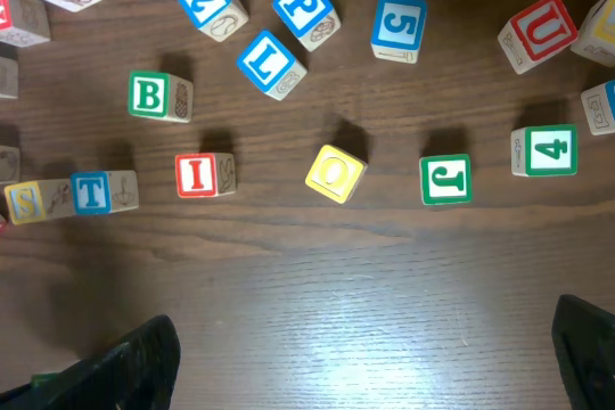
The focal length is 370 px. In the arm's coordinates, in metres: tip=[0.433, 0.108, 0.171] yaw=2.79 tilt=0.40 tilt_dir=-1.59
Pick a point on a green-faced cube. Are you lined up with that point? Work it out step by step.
Green-faced cube: at (543, 144)
Going straight down, the gripper lands at: (388, 238)
Gap right in the image: about 0.094 m
Gap up in the image: about 0.064 m
Image right, in the arm's axes = (cos(yaw), sin(yaw)) = (cos(2.79), sin(2.79)) = (-0.939, 0.344)
Image up, in the arm's axes = (-sin(yaw), cos(yaw)) = (-0.344, -0.939)
Move = gap right * image right + gap up * image up = 0.094 * (-0.939, 0.344) + 0.064 * (-0.344, -0.939) = (-0.110, -0.028) m
New position = tip + move = (0.433, 0.108) + (-0.110, -0.028) = (0.323, 0.080) m
Length of the move = sqrt((-0.110)^2 + (-0.028)^2) = 0.114 m
Lined up (within 0.02 m)? 0.114 >= 0.02, so no
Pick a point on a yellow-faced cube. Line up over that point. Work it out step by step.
Yellow-faced cube: at (338, 169)
Going straight down, the gripper lands at: (388, 238)
Gap right in the image: about -0.031 m
Gap up in the image: about 0.049 m
Image right, in the arm's axes = (cos(yaw), sin(yaw)) = (cos(2.79), sin(2.79)) = (-0.939, 0.344)
Image up, in the arm's axes = (-sin(yaw), cos(yaw)) = (-0.344, -0.939)
Move = gap right * image right + gap up * image up = -0.031 * (-0.939, 0.344) + 0.049 * (-0.344, -0.939) = (0.012, -0.057) m
New position = tip + move = (0.433, 0.108) + (0.012, -0.057) = (0.445, 0.051) m
Length of the move = sqrt(0.012^2 + (-0.057)^2) = 0.058 m
Lined up before moving (within 0.02 m)? 0.058 >= 0.02, so no
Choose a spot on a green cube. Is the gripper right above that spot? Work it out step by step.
Green cube: at (161, 92)
Going straight down, the gripper lands at: (388, 238)
Gap right in the image: about -0.153 m
Gap up in the image: about 0.101 m
Image right, in the arm's axes = (cos(yaw), sin(yaw)) = (cos(2.79), sin(2.79)) = (-0.939, 0.344)
Image up, in the arm's axes = (-sin(yaw), cos(yaw)) = (-0.344, -0.939)
Move = gap right * image right + gap up * image up = -0.153 * (-0.939, 0.344) + 0.101 * (-0.344, -0.939) = (0.109, -0.147) m
New position = tip + move = (0.433, 0.108) + (0.109, -0.147) = (0.542, -0.039) m
Length of the move = sqrt(0.109^2 + (-0.147)^2) = 0.183 m
Lined up (within 0.02 m)? 0.183 >= 0.02, so no
